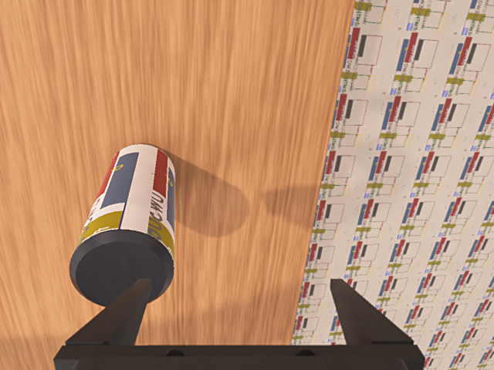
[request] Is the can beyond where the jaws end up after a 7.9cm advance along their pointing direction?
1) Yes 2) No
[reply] 2)
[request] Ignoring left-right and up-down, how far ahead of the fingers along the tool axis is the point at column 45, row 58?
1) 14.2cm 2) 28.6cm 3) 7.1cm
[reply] 1)
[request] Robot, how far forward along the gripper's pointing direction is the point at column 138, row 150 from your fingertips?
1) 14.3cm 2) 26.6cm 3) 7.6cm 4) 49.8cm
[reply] 1)
